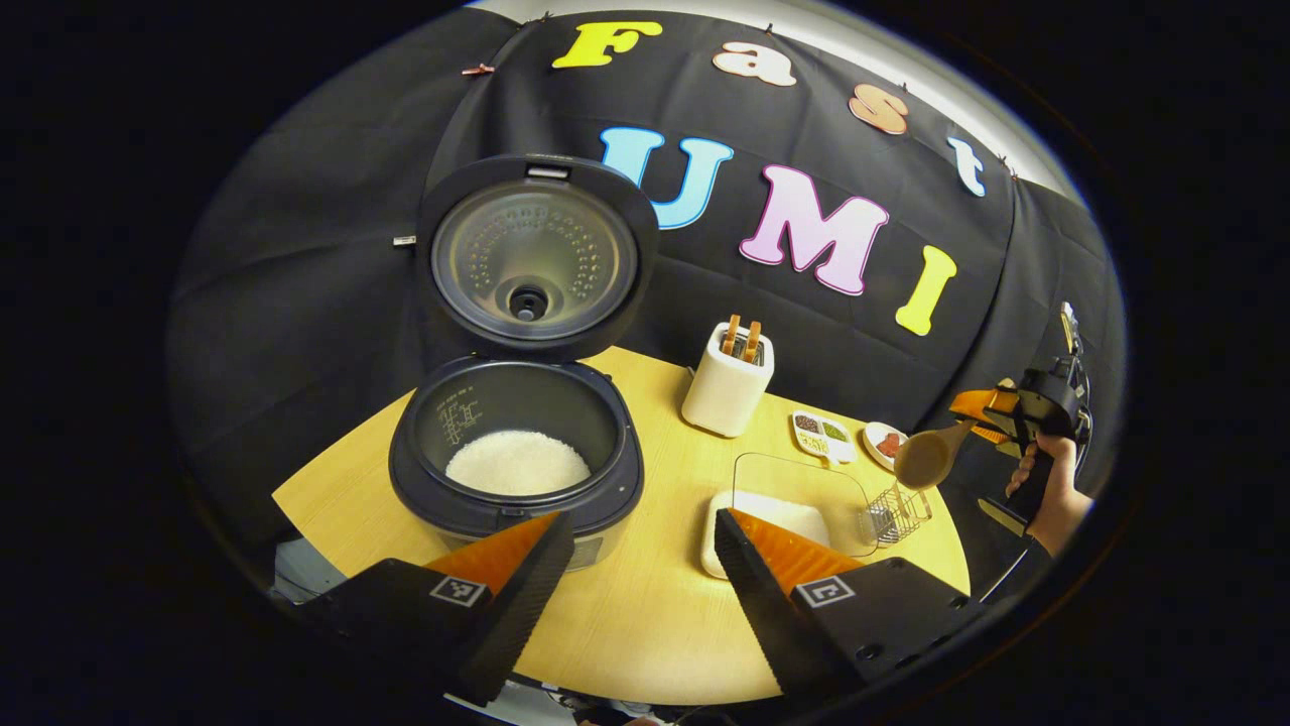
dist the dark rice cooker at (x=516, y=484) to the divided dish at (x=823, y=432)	640 millimeters
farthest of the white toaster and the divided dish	the divided dish
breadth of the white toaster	124 millimeters
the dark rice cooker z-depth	325 millimeters
